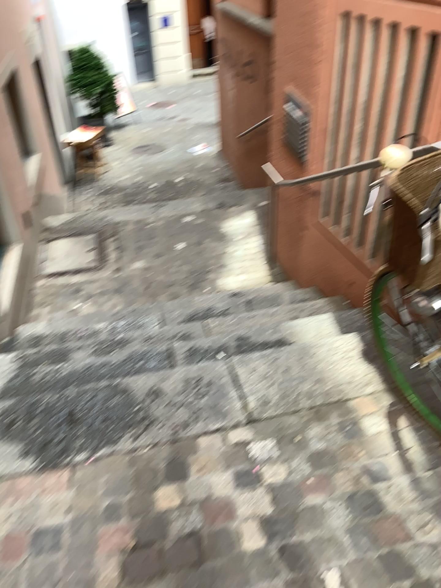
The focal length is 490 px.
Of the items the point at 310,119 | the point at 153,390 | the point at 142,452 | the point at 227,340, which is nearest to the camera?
the point at 142,452

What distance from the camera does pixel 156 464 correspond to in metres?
1.76

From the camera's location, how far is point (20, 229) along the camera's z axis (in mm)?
3977

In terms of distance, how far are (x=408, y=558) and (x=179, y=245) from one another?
361cm

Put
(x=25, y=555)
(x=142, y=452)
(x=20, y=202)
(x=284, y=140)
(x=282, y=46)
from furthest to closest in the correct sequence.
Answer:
(x=20, y=202)
(x=282, y=46)
(x=284, y=140)
(x=142, y=452)
(x=25, y=555)

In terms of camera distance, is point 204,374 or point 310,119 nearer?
point 204,374

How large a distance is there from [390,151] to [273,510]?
1397mm

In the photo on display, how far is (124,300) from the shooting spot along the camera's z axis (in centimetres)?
389

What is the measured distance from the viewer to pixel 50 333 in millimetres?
3199

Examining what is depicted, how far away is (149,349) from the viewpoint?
2.59 metres

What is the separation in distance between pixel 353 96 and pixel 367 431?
1.68m

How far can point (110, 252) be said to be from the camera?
15.3 ft

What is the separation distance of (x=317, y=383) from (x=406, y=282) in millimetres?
851

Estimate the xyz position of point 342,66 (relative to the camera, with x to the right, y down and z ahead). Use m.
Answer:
(0.65, -1.16, 2.57)

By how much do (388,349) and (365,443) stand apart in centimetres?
62

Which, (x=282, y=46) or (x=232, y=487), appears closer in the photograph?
(x=232, y=487)

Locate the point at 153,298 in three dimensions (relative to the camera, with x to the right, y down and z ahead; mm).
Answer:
(-524, 88, 3904)

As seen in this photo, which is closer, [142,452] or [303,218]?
[142,452]

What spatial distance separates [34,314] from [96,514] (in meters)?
2.44

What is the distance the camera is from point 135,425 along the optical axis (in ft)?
6.34

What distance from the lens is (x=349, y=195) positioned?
280 centimetres

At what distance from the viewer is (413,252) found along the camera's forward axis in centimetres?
129

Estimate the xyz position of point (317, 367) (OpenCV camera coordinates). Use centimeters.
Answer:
(43, 35, 215)
